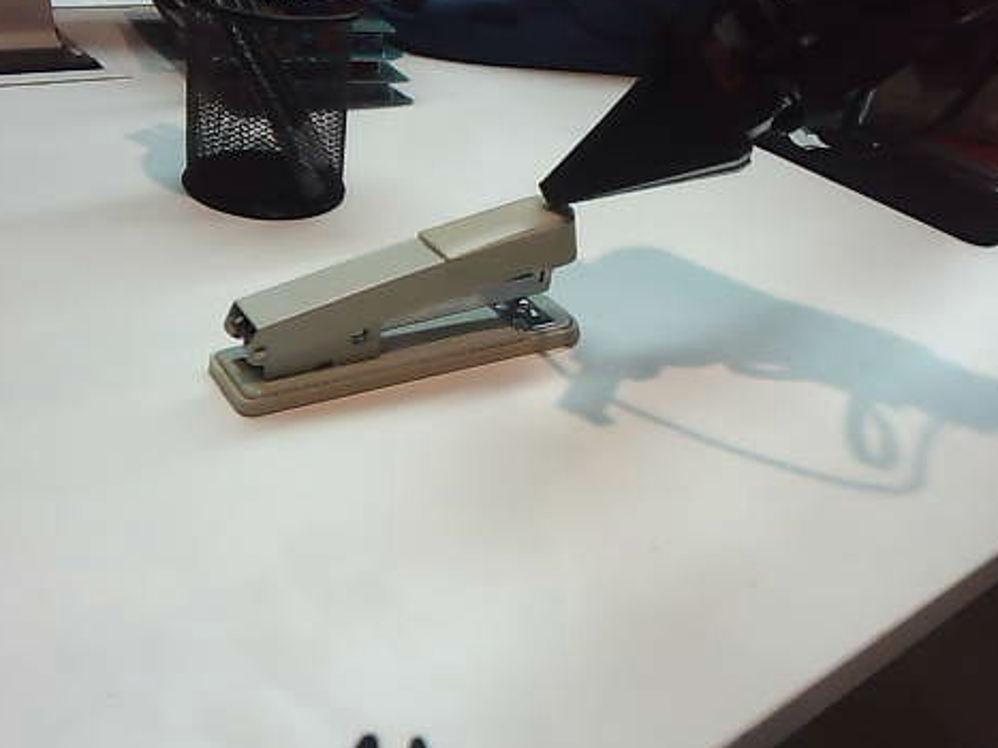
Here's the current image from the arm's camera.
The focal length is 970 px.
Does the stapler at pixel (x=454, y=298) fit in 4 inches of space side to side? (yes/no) Yes.
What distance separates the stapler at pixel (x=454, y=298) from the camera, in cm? Approx. 38.1 centimeters.
